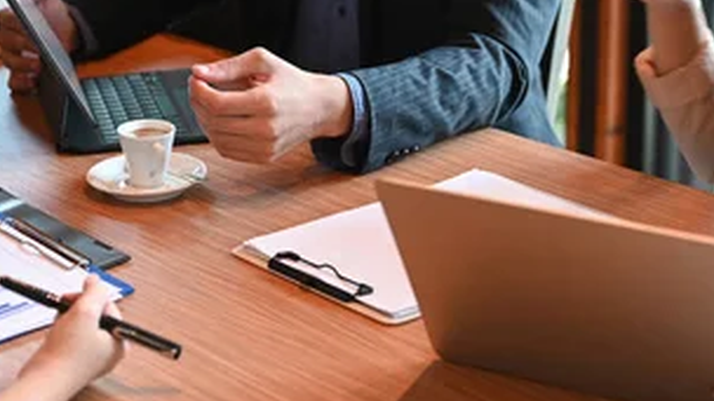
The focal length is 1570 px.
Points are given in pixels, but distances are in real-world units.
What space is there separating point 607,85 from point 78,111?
4.78 feet

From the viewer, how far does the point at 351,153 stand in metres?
1.66

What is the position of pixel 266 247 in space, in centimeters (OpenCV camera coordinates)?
(-9, 4, 148)

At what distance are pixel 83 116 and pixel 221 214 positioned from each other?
32cm

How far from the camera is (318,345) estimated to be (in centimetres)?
132

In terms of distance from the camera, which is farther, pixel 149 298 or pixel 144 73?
pixel 144 73

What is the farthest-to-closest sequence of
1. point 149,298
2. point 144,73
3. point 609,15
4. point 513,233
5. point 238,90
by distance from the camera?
point 609,15 > point 144,73 > point 238,90 > point 149,298 > point 513,233

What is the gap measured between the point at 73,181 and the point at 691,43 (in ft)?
2.32

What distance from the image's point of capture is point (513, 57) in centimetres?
184

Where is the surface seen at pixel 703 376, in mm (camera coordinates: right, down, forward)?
(257, 131, 1174)

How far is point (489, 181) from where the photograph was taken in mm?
1614

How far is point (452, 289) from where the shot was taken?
1227 millimetres

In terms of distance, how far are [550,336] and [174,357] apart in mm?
299

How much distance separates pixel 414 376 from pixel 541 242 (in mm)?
187

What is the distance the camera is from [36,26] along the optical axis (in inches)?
69.0

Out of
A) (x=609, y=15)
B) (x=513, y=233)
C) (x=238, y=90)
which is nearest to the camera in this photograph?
(x=513, y=233)

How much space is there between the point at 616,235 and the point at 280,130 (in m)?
0.57

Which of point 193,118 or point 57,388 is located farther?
point 193,118

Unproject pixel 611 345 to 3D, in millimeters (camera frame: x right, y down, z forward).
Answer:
(192, 110, 1193)

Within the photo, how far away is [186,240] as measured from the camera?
4.97 ft

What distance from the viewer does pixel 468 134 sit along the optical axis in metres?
1.77

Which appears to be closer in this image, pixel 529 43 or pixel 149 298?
pixel 149 298

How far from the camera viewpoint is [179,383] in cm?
126
